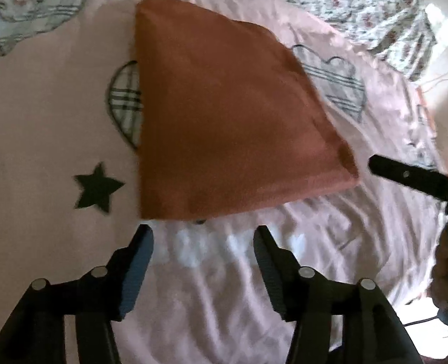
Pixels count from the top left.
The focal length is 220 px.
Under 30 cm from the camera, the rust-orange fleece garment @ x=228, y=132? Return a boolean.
True

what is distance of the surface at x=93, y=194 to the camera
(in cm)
I'd say 15.5 cm.

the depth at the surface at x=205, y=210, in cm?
It's about 16.4 cm away.

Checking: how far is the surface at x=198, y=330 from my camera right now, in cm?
Roughly 14.5 cm from the viewpoint.

